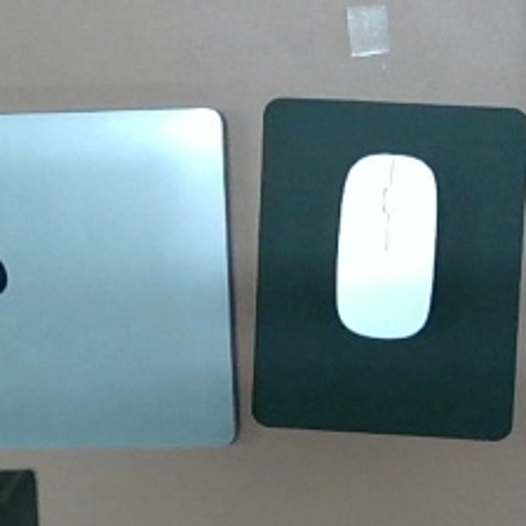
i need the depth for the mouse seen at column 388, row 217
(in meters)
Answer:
~0.56 meters.
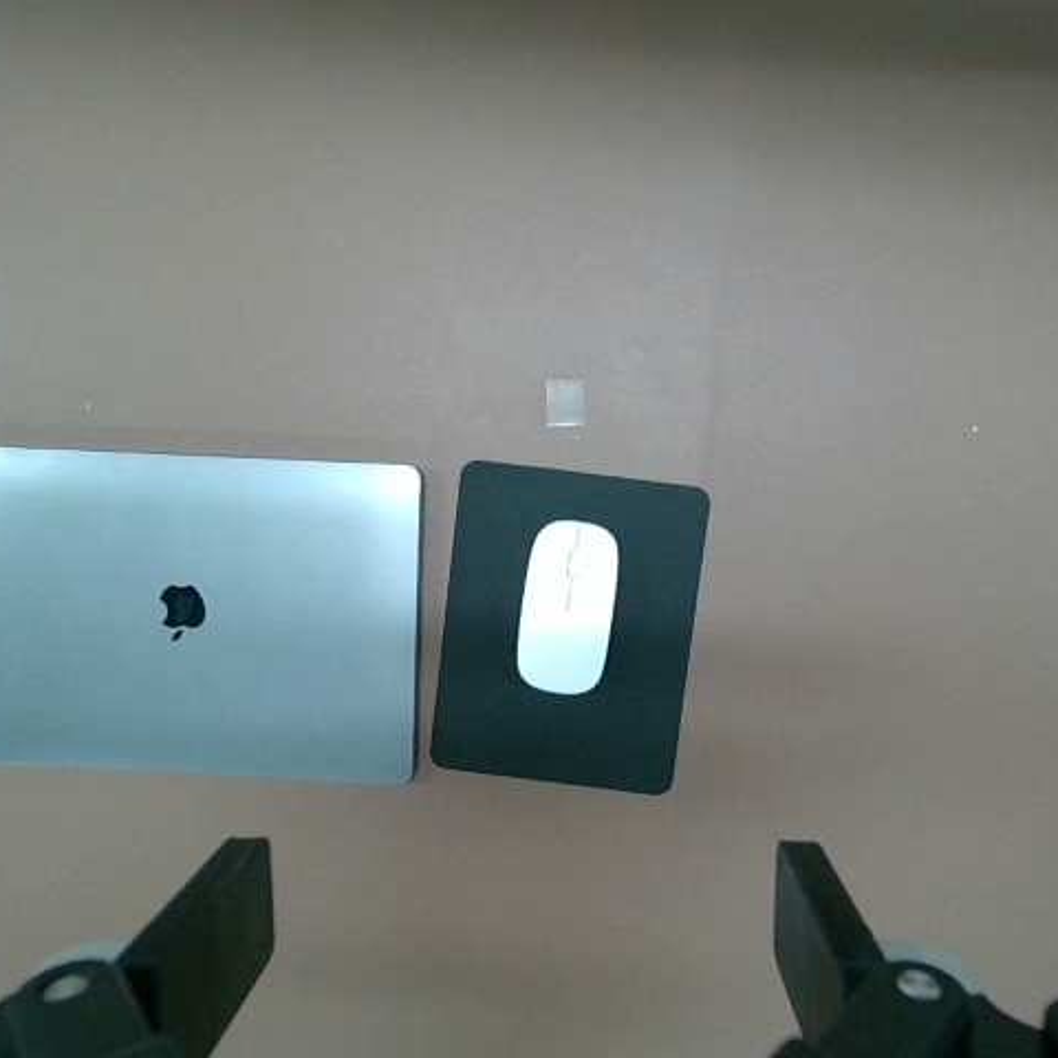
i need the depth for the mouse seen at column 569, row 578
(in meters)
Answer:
~0.56 meters.
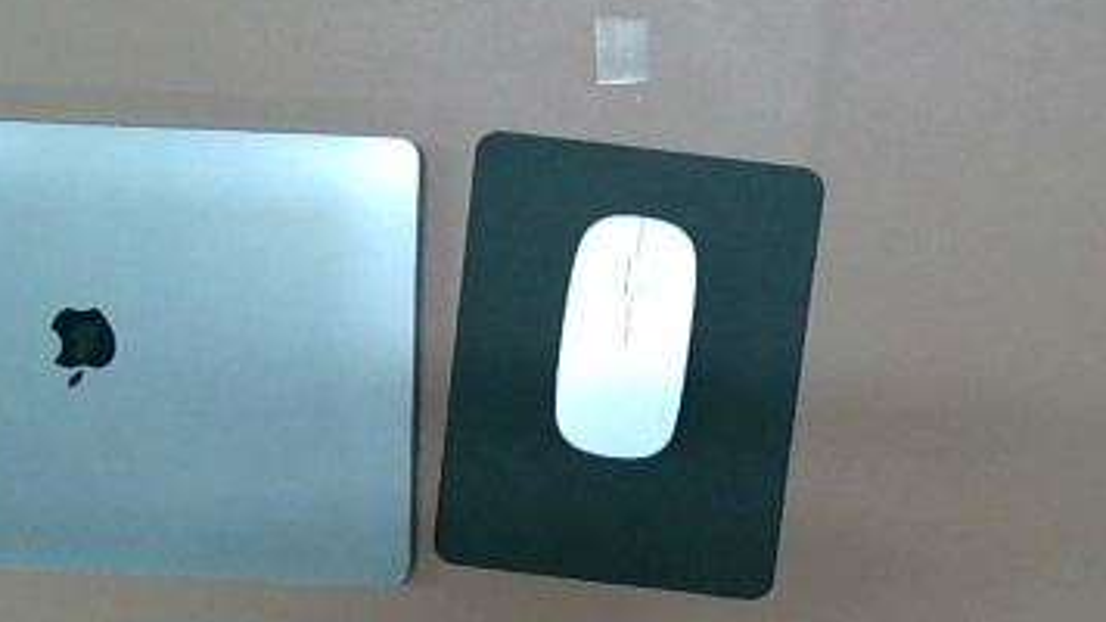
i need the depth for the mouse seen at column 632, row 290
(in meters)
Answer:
~0.56 meters.
